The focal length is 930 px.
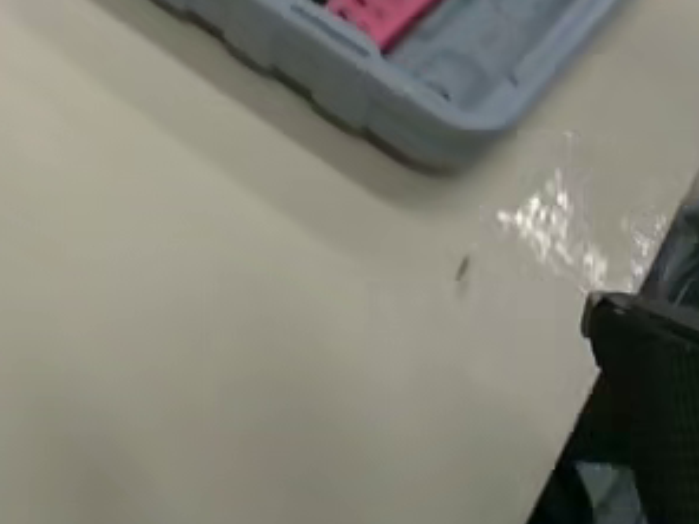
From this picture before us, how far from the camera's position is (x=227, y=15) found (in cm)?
20.2

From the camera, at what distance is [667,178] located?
0.746 ft

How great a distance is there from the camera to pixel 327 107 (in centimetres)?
20.2

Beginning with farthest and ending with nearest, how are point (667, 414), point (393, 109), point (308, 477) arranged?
point (393, 109) → point (308, 477) → point (667, 414)

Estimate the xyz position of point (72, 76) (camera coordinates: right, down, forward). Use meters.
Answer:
(-0.060, -0.040, 0.192)

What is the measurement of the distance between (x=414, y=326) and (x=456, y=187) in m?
0.038

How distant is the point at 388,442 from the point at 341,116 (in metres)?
0.073

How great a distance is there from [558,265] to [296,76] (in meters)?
0.069

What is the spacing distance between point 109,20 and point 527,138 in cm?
10.0

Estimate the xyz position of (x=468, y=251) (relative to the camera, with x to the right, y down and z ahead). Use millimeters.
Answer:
(24, -2, 196)

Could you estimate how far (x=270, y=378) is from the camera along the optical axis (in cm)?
16.6

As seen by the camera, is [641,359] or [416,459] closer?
[641,359]

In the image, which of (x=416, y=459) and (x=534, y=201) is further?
(x=534, y=201)

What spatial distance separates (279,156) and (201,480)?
0.073 m

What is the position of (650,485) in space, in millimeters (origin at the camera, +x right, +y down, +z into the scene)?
(29, 22, 95)

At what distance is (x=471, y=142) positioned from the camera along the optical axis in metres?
0.194

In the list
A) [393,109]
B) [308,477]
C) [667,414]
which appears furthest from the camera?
[393,109]

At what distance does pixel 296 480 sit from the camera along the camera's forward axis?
15.7 cm

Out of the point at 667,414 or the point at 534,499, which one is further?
the point at 534,499

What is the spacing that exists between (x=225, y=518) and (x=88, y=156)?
0.077 metres

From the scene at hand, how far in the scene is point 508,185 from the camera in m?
0.210

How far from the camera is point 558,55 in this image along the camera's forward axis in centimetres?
21.2

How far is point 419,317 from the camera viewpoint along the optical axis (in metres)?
0.183
